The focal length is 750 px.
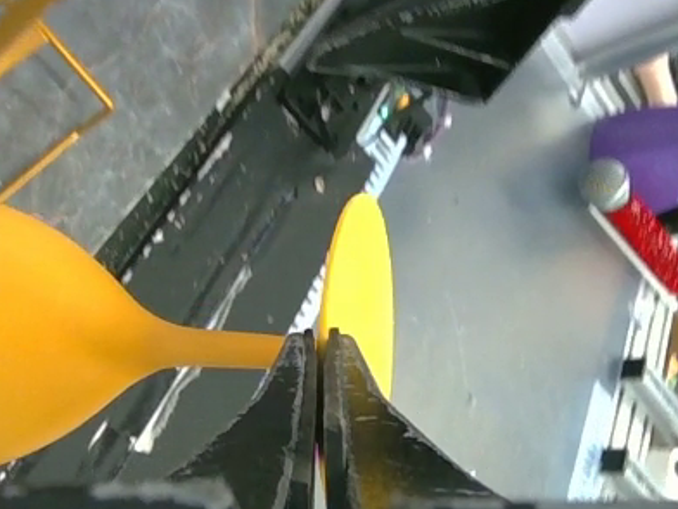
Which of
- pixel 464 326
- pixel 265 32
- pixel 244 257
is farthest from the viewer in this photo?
pixel 464 326

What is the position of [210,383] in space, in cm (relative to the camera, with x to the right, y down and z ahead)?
(-7.9, 7.9, 45.8)

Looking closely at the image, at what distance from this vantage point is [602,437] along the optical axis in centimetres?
76.9

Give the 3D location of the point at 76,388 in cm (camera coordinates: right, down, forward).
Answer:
(-6.4, 3.3, 18.1)

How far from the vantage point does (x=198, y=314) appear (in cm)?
46.4

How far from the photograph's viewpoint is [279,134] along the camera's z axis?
0.538 metres

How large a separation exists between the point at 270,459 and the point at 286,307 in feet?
1.404

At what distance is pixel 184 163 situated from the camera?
1.576 ft

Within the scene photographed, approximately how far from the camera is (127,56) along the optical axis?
0.464 m

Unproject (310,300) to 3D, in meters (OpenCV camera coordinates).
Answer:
(-0.020, 0.032, 0.527)

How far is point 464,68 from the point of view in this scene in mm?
306

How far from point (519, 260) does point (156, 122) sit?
0.389 metres

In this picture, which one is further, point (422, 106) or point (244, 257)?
point (422, 106)

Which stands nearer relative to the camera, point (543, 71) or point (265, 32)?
point (265, 32)

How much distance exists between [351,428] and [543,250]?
0.688 m

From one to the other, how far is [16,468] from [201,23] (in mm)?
305

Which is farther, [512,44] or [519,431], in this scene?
[519,431]

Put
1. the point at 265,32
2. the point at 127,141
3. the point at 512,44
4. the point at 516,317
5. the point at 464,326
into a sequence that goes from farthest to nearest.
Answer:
the point at 516,317
the point at 464,326
the point at 265,32
the point at 127,141
the point at 512,44

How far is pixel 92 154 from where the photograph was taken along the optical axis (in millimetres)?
435

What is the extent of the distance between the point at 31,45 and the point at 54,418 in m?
0.293

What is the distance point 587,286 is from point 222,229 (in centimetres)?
46.3

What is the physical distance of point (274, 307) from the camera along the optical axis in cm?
50.3

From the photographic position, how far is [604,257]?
83.6 centimetres
